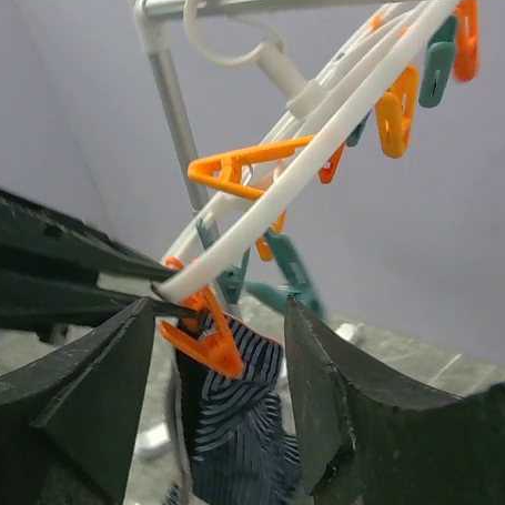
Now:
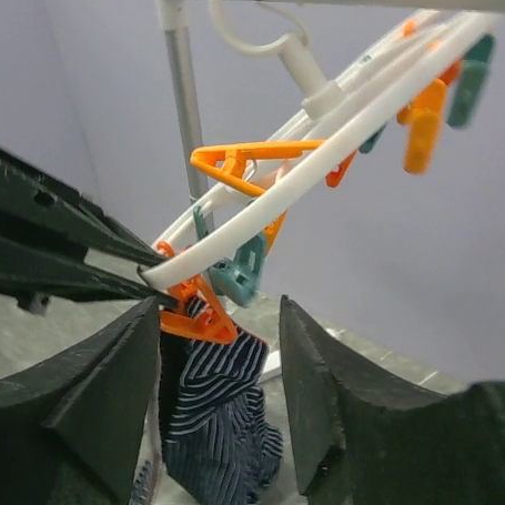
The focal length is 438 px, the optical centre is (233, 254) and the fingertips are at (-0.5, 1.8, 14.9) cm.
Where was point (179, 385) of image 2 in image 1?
[201, 398]
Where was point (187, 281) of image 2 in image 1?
[198, 292]
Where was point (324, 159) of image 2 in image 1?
[315, 154]
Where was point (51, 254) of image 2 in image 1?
[67, 283]
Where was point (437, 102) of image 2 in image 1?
[412, 86]
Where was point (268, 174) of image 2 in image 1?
[264, 176]
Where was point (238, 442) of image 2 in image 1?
[263, 450]
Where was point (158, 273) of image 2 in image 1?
[170, 287]
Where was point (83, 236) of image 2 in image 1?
[95, 262]
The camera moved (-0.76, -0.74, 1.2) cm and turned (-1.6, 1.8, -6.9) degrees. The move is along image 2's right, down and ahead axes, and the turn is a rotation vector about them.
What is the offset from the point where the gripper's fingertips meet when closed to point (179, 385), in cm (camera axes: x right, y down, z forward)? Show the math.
Same point in image 1: (201, 398)
Lens distortion: small
Without the rotation = (201, 398) rotated by (1.6, -1.8, 6.9) degrees = (171, 379)
Disparity in x = 171 - 179 = -8 px, too small to triangulate
Depth ≈ 30.0 cm
Right of the camera = (x - centre x) · depth / focal length = (179 - 233) · 30.0 / 438 = -3.7 cm
Down from the camera = (y - centre y) · depth / focal length = (385 - 254) · 30.0 / 438 = 9.0 cm
From the fingertips = (right, down, depth) - fingertips = (-3.7, 9.0, 30.0) - (-0.5, 1.8, 14.9) = (-3.2, 7.2, 15.1) cm
Between the fingers? no
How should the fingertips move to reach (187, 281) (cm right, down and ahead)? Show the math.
Same point in image 1: (198, 292)
Lens distortion: small
Without the rotation = (198, 292) rotated by (1.6, -1.8, 6.9) degrees = (181, 275)
Disparity in x = 181 - 187 = -6 px, too small to triangulate
Depth ≈ 22.3 cm
Right of the camera = (x - centre x) · depth / focal length = (187 - 233) · 22.3 / 438 = -2.3 cm
Down from the camera = (y - centre y) · depth / focal length = (281 - 254) · 22.3 / 438 = 1.4 cm
From the fingertips = (right, down, depth) - fingertips = (-2.3, 1.4, 22.3) - (-0.5, 1.8, 14.9) = (-1.8, -0.4, 7.4) cm
Between the fingers? no
